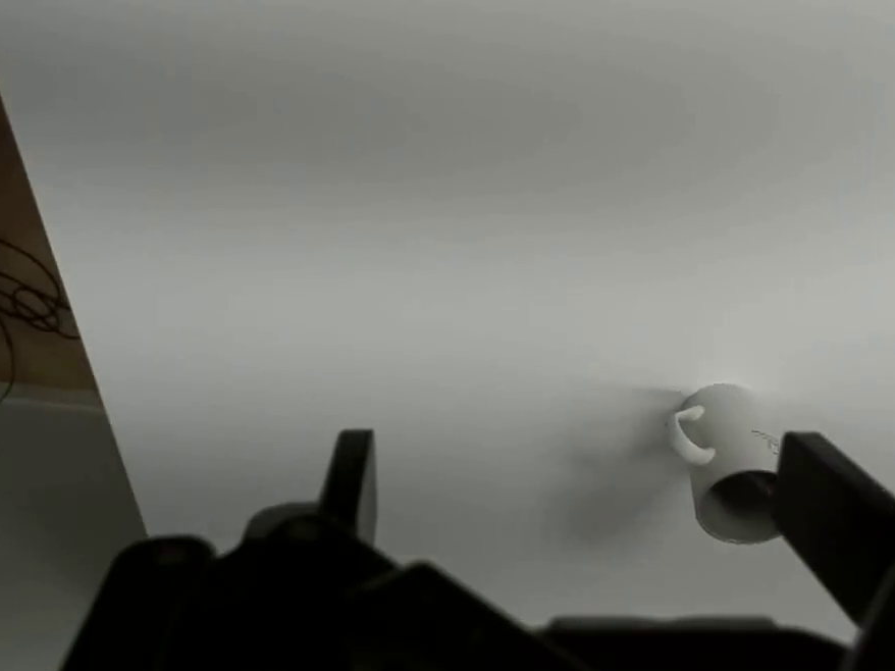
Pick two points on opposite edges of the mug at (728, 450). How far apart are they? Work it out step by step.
True span ≈ 14.4 cm
Edges: (705, 387), (761, 541)
Span in pixels = √((761 − 705)² + (541 − 387)²) = 164 px
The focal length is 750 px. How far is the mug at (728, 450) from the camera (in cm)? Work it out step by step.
Depth = focal length × true span ÷ span in pixels = 750 × 14.4 ÷ 164 = 65.9 cm
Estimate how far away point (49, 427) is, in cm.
169.7
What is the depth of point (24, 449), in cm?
164.0
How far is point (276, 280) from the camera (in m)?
0.687
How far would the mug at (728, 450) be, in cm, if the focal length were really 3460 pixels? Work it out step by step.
Depth = focal length × true span ÷ span in pixels = 3460 × 14.4 ÷ 164 = 303.8 cm
